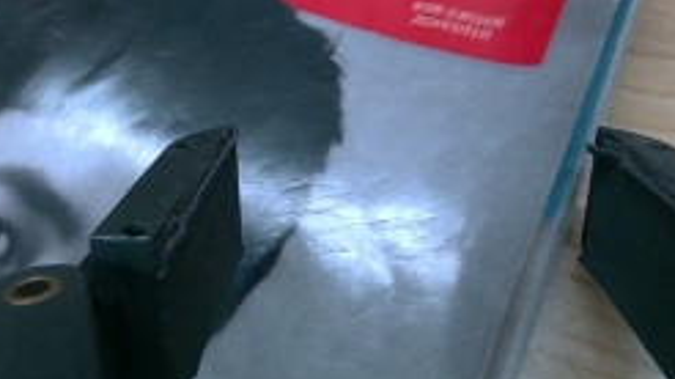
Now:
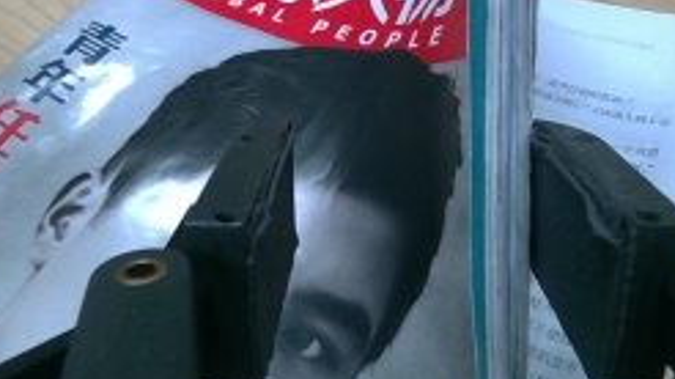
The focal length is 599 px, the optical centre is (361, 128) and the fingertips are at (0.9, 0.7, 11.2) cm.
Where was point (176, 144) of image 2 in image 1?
out of view
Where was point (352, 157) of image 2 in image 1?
[185, 93]
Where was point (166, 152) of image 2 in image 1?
out of view
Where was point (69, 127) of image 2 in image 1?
out of view
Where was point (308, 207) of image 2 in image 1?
[122, 156]
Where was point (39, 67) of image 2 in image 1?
out of view
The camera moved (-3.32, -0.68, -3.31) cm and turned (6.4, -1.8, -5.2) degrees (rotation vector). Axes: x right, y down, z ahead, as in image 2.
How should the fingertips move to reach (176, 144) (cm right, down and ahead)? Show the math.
Match in image 1: out of view, so can't triangulate
Depth ≈ 17.4 cm
Right of the camera = (x − centre x) × depth ÷ focal length = (176 − 361) × 17.4 ÷ 599 = -5.4 cm
Down from the camera = (y − centre y) × depth ÷ focal length = (144 − 128) × 17.4 ÷ 599 = 0.5 cm
From the fingertips = (right, down, depth) − fingertips = (-5.4, 0.5, 17.4) − (0.9, 0.7, 11.2) = (-6.3, -0.2, 6.2) cm
Is that point where the fingertips would close? no
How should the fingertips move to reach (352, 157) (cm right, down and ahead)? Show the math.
Match in image 1: (185, 93)
Lens distortion: small
With the camera's turn undone = (185, 93) rotated by (-6.4, 1.8, 5.2) degrees = (206, 145)
Parallax in x = 206 − 352 = -146 px
Pixels from centre = 206 − 361 = -155 px
Depth = (focal length × move right − pixels from centre × move ahead) ÷ parallax = (599 × (-3.32) − (-155) × (-3.31)) ÷ (-146) = (-1988.68 − 513.05) ÷ (-146) = -2501.73 ÷ (-146) = 17.1 cm
Right of the camera = (x − centre x) × depth ÷ focal length = (352 − 361) × 17.1 ÷ 599 = -0.3 cm
Down from the camera = (y − centre y) × depth ÷ focal length = (157 − 128) × 17.1 ÷ 599 = 0.8 cm
From the fingertips = (right, down, depth) − fingertips = (-0.3, 0.8, 17.1) − (0.9, 0.7, 11.2) = (-1.2, 0.1, 5.9) cm
Is that point where the fingertips would close? no
